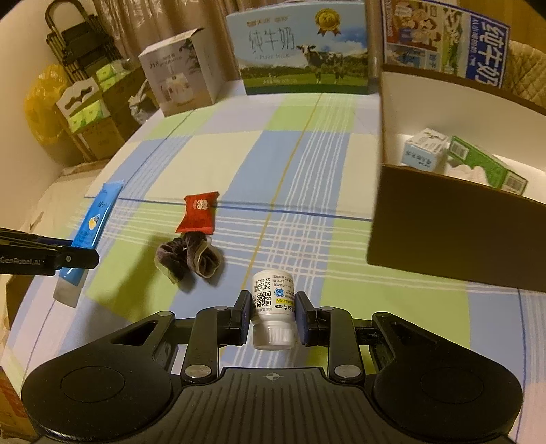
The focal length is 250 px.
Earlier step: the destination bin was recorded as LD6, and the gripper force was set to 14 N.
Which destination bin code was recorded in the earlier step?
The recorded destination bin code was LD6.
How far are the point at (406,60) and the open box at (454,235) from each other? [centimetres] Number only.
45.1
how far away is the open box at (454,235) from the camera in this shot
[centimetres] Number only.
16.0
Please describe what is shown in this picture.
A black gripper is positioned around a white container on a light blue surface, with a red item, a dark brown item, and open boxes holding various items nearby.
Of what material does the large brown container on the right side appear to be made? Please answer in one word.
Cardboard
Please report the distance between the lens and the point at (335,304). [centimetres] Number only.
21.8
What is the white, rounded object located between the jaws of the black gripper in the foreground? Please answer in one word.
Bottle
